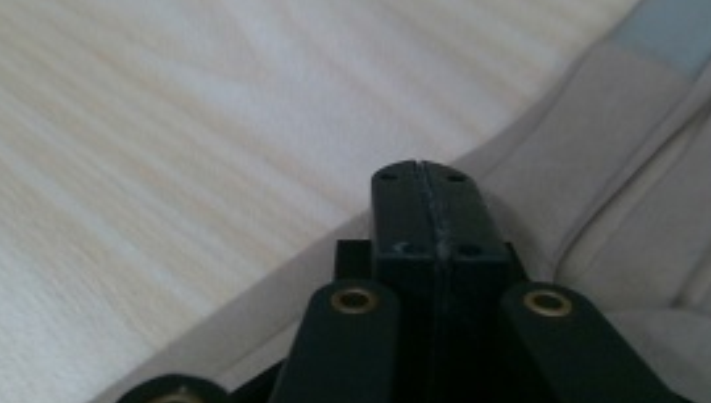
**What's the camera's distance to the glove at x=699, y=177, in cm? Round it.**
11 cm

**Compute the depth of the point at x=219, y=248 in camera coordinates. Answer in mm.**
123 mm

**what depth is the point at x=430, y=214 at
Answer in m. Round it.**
0.09 m

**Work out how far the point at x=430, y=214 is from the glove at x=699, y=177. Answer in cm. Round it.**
6 cm

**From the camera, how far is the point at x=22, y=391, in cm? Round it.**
11 cm

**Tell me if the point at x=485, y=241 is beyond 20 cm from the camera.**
no

